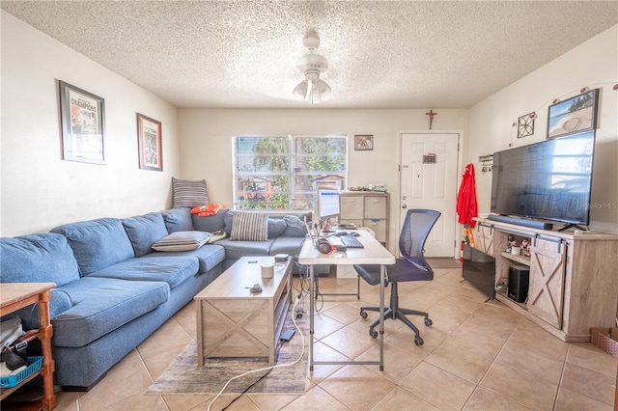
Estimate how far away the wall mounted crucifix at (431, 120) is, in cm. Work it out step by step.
Opposite edges: (434, 111), (428, 129)
True size ≈ 29.8 cm
Apparent size = √((434 − 428)² + (129 − 111)²) = 19 px
Focal length ≈ 260 px
Distance from the camera = focal length × true size / apparent size = 260 × 29.8 / 19 = 407.8 cm
